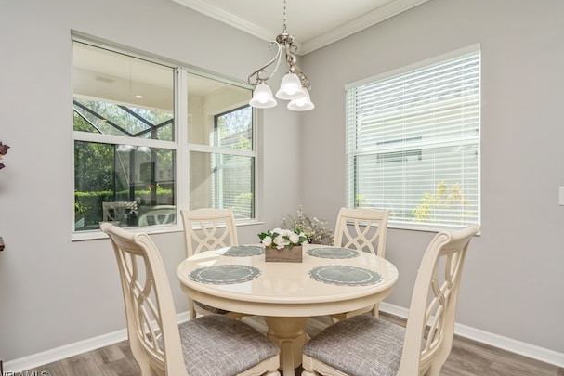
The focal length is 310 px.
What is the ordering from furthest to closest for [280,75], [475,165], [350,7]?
[280,75] → [350,7] → [475,165]

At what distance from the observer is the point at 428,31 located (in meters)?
2.70

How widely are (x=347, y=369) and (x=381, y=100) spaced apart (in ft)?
8.30

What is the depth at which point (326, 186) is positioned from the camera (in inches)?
138

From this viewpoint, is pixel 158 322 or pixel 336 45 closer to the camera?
pixel 158 322

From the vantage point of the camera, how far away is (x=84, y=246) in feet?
7.40

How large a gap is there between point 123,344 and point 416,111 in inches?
122

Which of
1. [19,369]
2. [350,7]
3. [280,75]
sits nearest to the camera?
[19,369]

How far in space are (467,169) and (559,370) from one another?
1447 mm

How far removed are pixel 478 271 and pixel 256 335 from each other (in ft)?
6.24

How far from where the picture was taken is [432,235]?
269 cm

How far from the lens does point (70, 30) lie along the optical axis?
2.20 meters

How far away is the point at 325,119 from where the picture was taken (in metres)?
3.53

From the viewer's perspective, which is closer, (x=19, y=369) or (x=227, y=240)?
(x=19, y=369)

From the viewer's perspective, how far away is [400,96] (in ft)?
9.64

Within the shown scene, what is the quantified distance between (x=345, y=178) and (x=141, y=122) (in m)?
2.04

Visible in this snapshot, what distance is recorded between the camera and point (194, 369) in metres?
1.22

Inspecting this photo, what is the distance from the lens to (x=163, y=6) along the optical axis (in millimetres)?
2658

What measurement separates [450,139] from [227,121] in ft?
6.88

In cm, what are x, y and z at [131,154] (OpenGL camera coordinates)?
(-125, 28, -261)

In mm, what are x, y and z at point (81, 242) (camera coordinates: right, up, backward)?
(-1438, -393, -2243)

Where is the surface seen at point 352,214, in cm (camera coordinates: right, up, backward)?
(57, -22, -252)

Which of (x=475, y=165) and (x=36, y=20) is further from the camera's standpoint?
(x=475, y=165)
